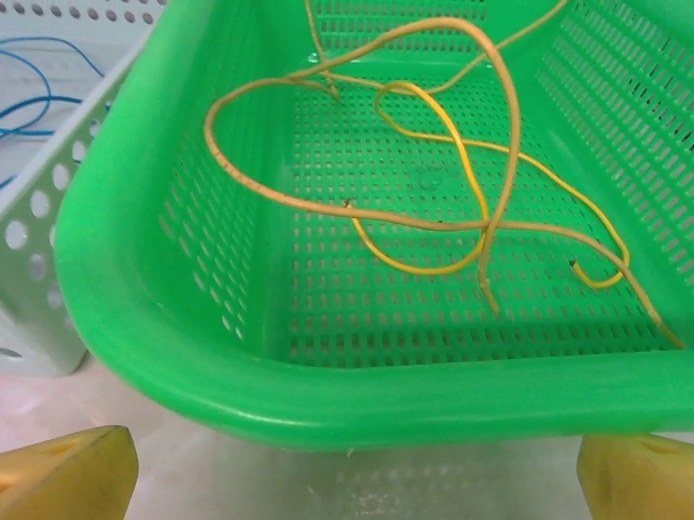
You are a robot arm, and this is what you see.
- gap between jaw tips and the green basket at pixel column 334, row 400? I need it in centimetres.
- 1.6 centimetres
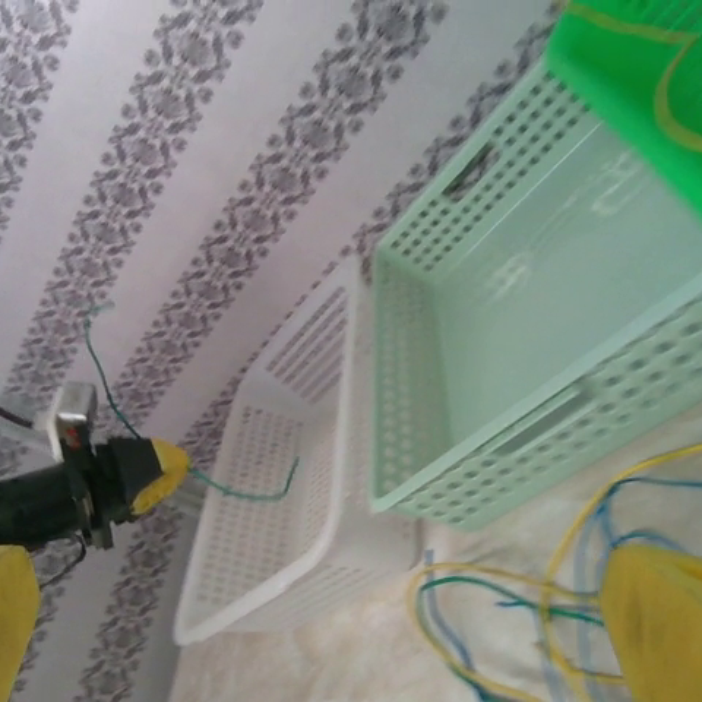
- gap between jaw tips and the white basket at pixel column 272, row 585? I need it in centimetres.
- 33.3 centimetres
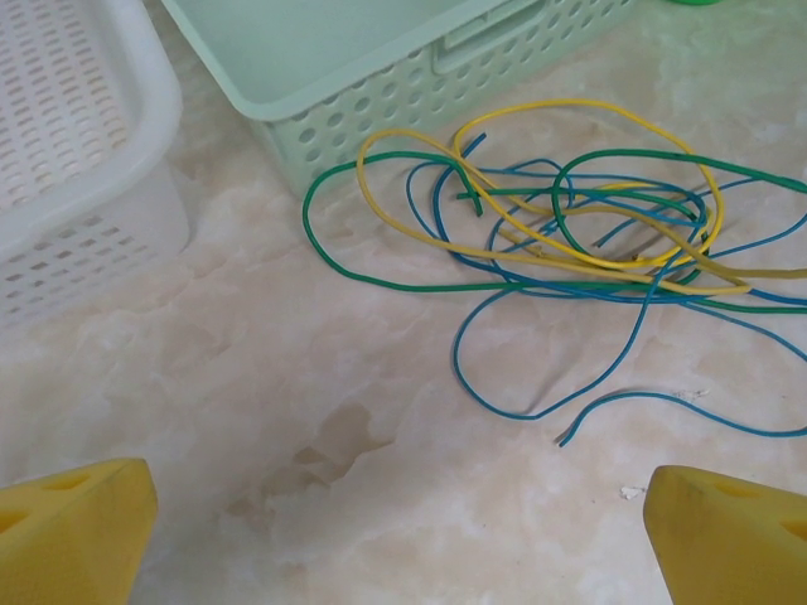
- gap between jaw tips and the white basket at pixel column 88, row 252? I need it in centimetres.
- 18.5 centimetres
